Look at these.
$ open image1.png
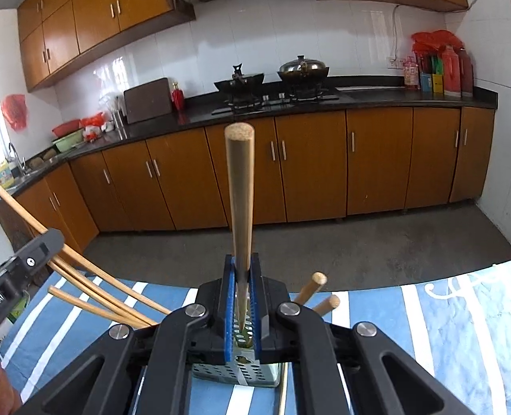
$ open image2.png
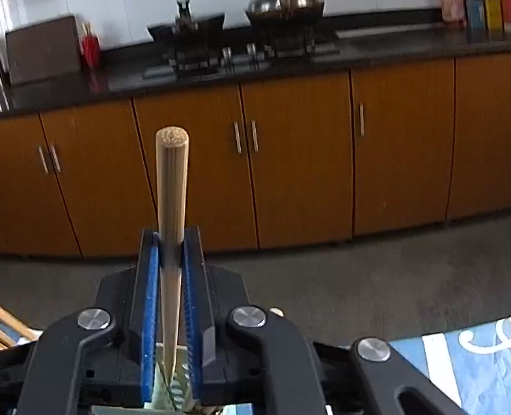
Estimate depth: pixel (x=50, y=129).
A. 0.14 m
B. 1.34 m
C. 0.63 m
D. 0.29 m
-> B. 1.34 m
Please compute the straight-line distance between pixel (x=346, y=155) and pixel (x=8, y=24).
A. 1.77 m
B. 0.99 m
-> A. 1.77 m
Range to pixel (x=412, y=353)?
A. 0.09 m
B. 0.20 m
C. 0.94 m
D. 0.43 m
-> D. 0.43 m
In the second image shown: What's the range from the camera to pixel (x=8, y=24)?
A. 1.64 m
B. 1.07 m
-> A. 1.64 m
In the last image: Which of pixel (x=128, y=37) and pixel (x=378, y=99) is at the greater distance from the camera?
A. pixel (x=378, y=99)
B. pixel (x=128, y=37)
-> B. pixel (x=128, y=37)
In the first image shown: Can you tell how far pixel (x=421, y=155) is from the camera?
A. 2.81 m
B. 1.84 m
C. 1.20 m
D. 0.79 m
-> C. 1.20 m
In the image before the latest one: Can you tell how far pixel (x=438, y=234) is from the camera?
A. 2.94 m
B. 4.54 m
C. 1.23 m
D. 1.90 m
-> C. 1.23 m
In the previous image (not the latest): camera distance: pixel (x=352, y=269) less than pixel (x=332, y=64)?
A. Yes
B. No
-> A. Yes
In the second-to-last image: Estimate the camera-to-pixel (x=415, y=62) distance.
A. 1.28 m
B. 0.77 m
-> A. 1.28 m
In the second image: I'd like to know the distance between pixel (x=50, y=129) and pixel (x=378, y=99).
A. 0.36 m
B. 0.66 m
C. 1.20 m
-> C. 1.20 m
